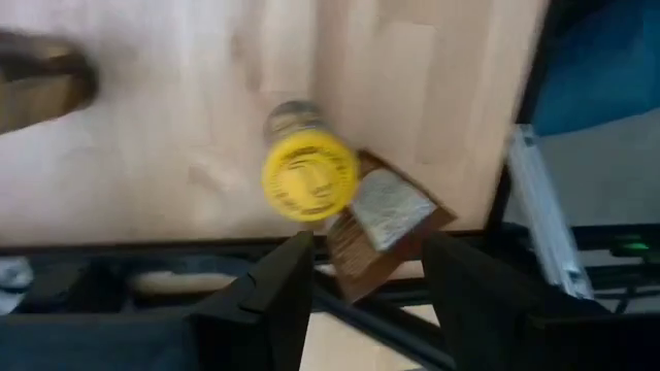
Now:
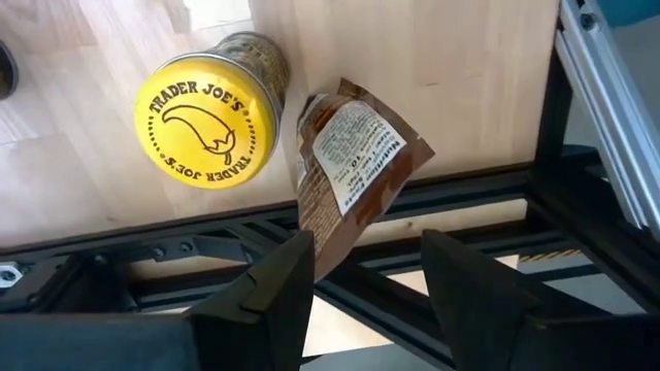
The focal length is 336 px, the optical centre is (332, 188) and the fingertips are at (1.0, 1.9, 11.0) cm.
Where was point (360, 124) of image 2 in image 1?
[392, 187]
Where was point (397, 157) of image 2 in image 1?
[431, 216]
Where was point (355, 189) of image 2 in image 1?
[392, 234]
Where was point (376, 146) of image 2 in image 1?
[410, 206]
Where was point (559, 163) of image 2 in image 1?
[500, 234]
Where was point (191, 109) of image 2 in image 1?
[310, 164]
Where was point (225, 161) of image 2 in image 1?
[318, 202]
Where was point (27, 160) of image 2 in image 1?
[74, 166]
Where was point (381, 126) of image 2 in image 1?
[412, 192]
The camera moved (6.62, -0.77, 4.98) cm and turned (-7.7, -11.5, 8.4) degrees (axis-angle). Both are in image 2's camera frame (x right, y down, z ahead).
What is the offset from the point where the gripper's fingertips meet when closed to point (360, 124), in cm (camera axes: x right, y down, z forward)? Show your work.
Same point in image 1: (392, 187)
Lens distortion: small
With the camera's turn undone = (392, 187) rotated by (7.7, 11.5, -8.4) degrees = (462, 126)
Parallax in x = 462 - 360 = 102 px
Pixels from centre = 462 - 332 = 130 px
Depth = (focal length * move right - pixels from centre * move ahead) / parallax = (336 * 6.62 - 130 * 4.98) / 102 = (2224.32 - 647.4) / 102 = 1576.92 / 102 = 15.5 cm
Right of the camera = (x - centre x) * depth / focal length = (360 - 332) * 15.5 / 336 = 1.3 cm
Down from the camera = (y - centre y) * depth / focal length = (124 - 188) * 15.5 / 336 = -3.0 cm
From the fingertips = (right, down, depth) - fingertips = (1.3, -3.0, 15.5) - (1.0, 1.9, 11.0) = (0.3, -4.9, 4.5) cm
Is that point where the fingertips would close? no
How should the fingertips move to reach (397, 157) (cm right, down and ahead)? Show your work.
Same point in image 1: (431, 216)
Lens distortion: small
With the camera's turn undone = (431, 216) rotated by (7.7, 11.5, -8.4) degrees = (510, 150)
Parallax in x = 510 - 397 = 113 px
Pixels from centre = 510 - 332 = 178 px
Depth = (focal length * move right - pixels from centre * move ahead) / parallax = (336 * 6.62 - 178 * 4.98) / 113 = (2224.32 - 886.44) / 113 = 1337.88 / 113 = 11.8 cm
Right of the camera = (x - centre x) * depth / focal length = (397 - 332) * 11.8 / 336 = 2.3 cm
Down from the camera = (y - centre y) * depth / focal length = (157 - 188) * 11.8 / 336 = -1.1 cm
From the fingertips = (right, down, depth) - fingertips = (2.3, -1.1, 11.8) - (1.0, 1.9, 11.0) = (1.3, -3.0, 0.8) cm
Is that point where the fingertips would close? no
